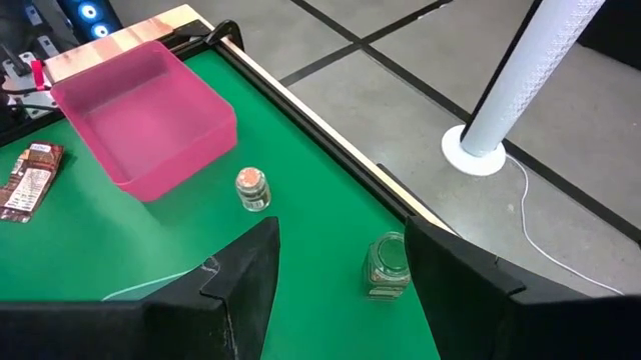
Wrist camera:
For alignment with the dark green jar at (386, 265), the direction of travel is right.
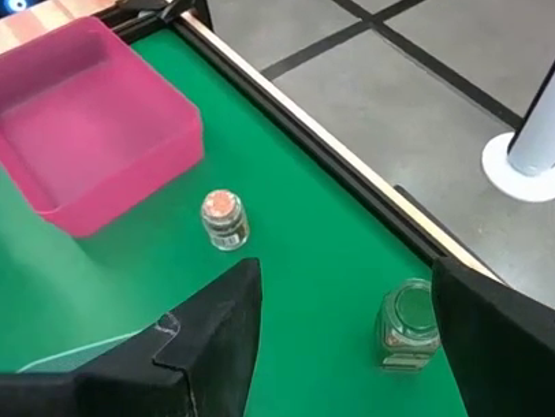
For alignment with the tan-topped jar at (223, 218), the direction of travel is left.
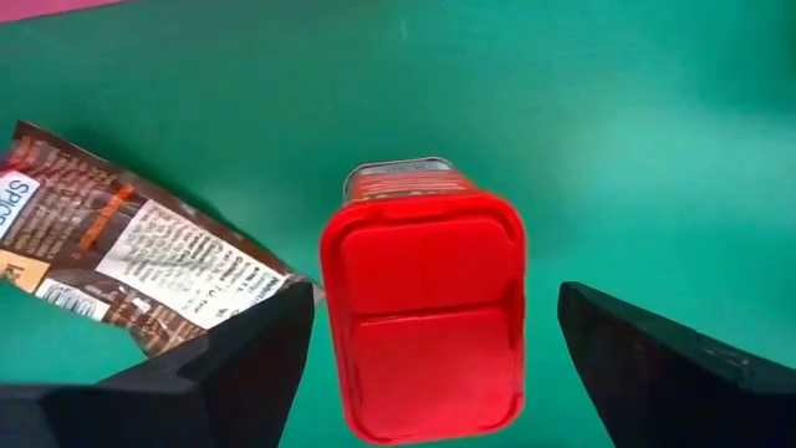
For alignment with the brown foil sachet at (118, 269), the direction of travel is left.
